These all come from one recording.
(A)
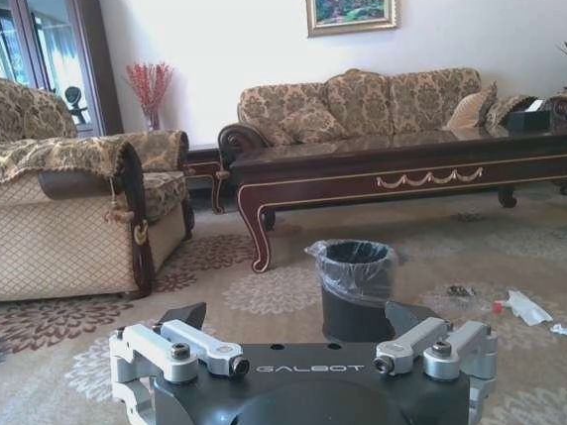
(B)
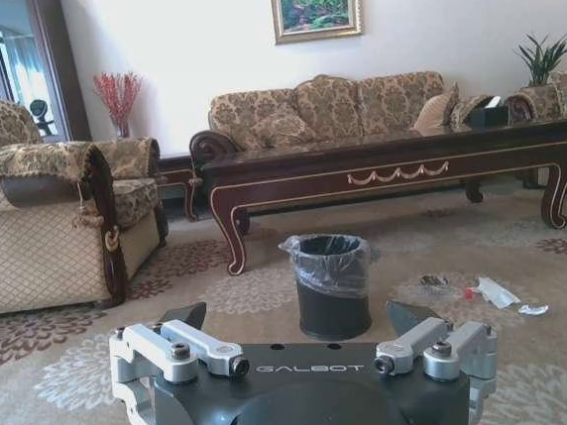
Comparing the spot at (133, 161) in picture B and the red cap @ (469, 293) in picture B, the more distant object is the spot at (133, 161) in picture B.
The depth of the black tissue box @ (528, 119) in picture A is 182 centimetres.
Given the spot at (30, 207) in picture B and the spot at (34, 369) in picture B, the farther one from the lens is the spot at (30, 207) in picture B.
